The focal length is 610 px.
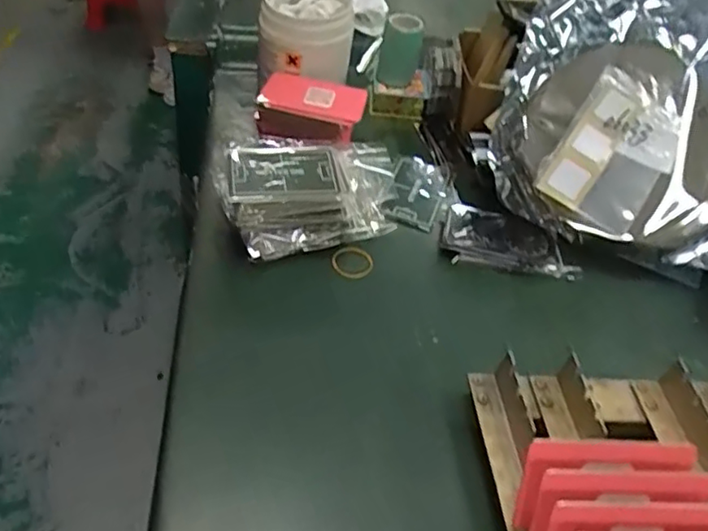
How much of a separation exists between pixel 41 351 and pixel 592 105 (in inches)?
46.50

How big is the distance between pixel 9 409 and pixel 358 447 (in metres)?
0.999

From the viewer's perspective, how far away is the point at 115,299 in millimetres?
1324

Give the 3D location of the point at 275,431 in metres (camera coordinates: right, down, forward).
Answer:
(-0.052, 0.109, 0.404)

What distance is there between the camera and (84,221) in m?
1.470

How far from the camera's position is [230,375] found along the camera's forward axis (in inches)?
16.73

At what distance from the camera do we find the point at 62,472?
111.8 cm

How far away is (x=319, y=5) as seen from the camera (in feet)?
2.029

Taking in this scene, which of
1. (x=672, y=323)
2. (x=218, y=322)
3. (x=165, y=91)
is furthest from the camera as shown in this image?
(x=165, y=91)

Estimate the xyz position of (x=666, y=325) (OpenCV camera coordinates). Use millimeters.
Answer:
(236, 45, 502)

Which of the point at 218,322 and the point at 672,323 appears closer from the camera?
the point at 218,322

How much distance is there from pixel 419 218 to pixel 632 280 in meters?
0.177

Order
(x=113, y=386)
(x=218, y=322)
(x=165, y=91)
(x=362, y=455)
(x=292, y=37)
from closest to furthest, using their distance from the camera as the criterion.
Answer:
(x=362, y=455)
(x=218, y=322)
(x=292, y=37)
(x=113, y=386)
(x=165, y=91)

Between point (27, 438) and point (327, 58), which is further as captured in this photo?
point (27, 438)

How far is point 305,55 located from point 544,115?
0.741ft

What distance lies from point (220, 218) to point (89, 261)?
1.011m

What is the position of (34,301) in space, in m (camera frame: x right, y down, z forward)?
(-0.719, 0.083, 1.304)

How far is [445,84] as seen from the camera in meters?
0.617

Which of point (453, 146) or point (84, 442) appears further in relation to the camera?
point (84, 442)

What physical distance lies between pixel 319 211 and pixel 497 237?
0.511ft

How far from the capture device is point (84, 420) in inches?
45.17

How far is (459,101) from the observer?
616 millimetres

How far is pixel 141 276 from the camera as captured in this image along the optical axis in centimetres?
133.0
